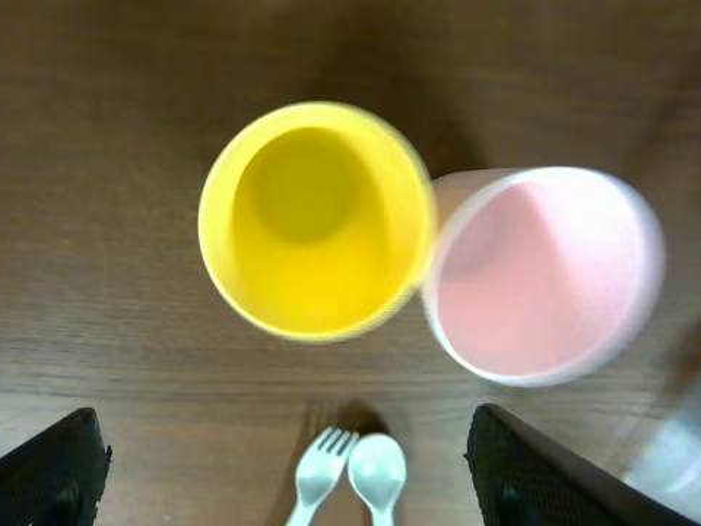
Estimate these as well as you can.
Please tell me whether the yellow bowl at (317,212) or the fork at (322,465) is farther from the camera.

The fork

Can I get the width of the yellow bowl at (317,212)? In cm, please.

7.7 centimetres

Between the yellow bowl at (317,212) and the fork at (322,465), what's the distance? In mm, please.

148 millimetres

